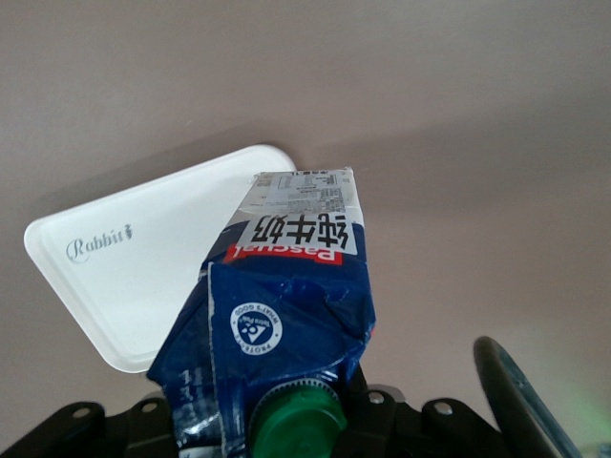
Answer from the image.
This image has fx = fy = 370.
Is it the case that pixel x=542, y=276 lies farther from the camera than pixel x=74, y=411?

yes

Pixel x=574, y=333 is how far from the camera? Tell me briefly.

The range from the camera to pixel x=574, y=333 is 43.4 centimetres.

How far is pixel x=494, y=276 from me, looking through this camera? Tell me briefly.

The distance between the lens and pixel x=494, y=276 is 40.5 centimetres.

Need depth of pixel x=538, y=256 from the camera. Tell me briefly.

The range from the camera to pixel x=538, y=256 is 39.4 centimetres.

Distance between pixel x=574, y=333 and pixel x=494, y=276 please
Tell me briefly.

Taking depth into account, pixel x=574, y=333 and pixel x=494, y=276 are 13.5 centimetres apart.

